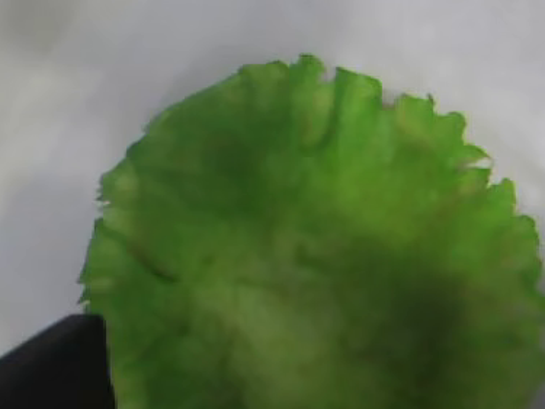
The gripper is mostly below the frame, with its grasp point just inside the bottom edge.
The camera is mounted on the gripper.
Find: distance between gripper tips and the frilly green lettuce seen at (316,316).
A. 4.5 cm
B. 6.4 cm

A. 4.5 cm

